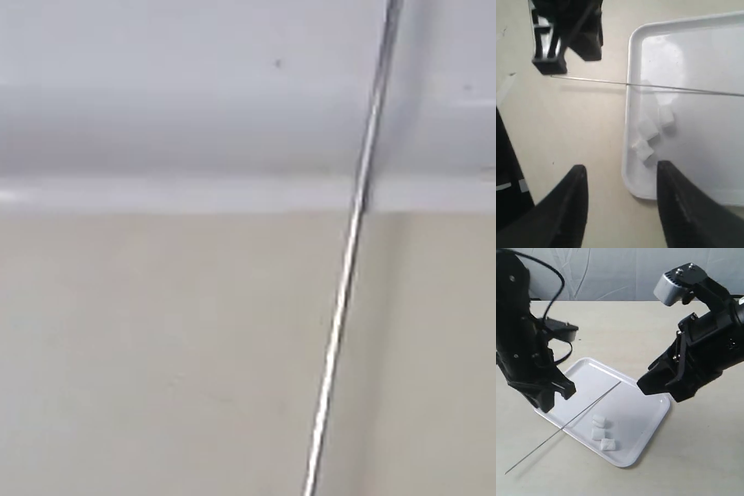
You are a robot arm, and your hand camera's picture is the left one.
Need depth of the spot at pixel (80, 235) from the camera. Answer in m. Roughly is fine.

0.21 metres.

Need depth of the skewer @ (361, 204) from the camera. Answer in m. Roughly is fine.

0.21 metres.

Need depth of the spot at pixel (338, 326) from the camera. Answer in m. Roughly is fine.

0.22 metres.

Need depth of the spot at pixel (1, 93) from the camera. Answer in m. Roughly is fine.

0.20 metres.

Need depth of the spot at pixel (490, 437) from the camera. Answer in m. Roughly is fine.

0.23 metres.

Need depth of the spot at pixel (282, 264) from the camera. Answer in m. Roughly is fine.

0.22 metres.

